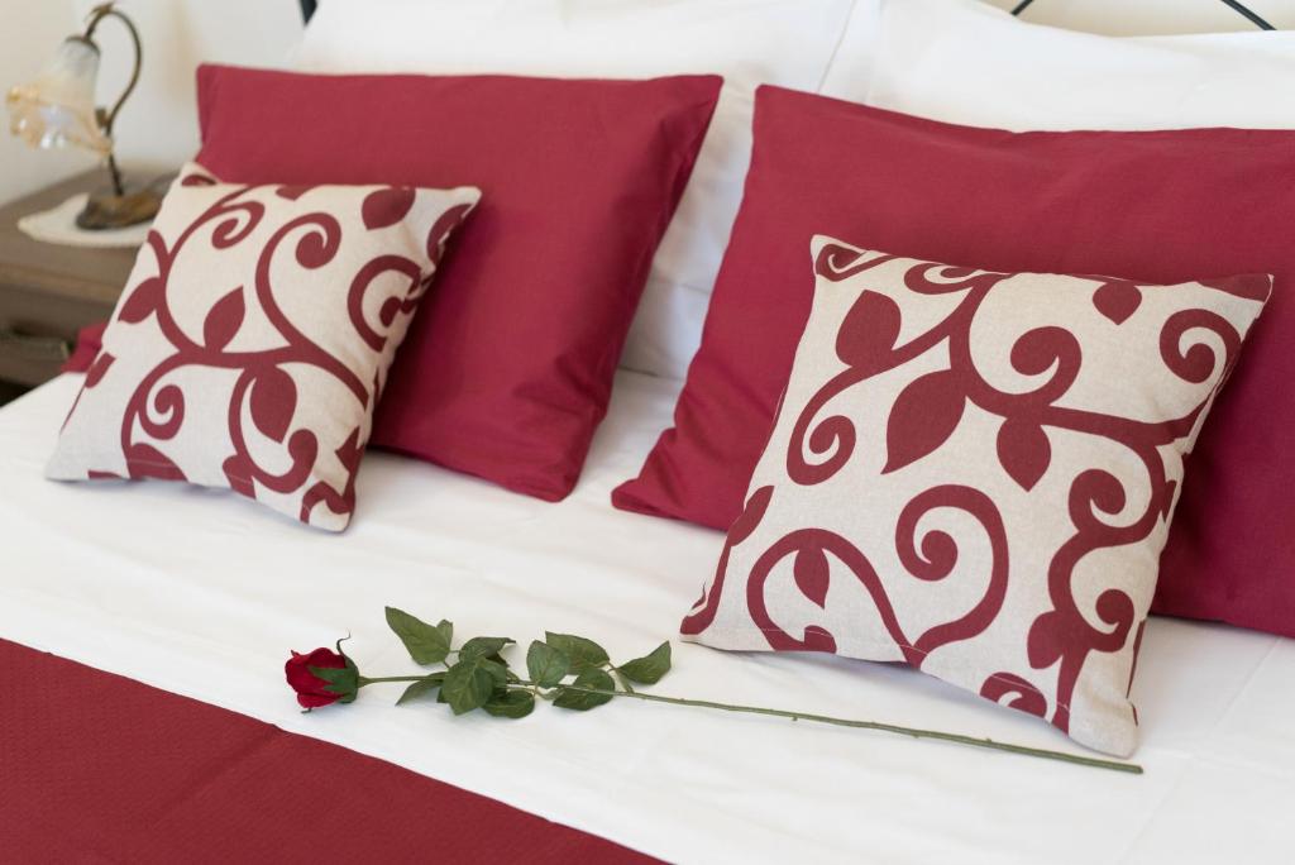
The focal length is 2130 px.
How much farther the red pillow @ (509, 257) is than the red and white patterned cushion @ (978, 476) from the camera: 0.4 m.
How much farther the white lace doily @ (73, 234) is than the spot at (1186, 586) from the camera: 0.9 m.
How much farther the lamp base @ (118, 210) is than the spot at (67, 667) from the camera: 1.0 m.
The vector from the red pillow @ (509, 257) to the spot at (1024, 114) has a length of 0.6 m.
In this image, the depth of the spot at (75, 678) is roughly 2.0 m.
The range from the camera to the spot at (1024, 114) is 2.2 m.
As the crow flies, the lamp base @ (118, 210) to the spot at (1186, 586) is 1.6 m.
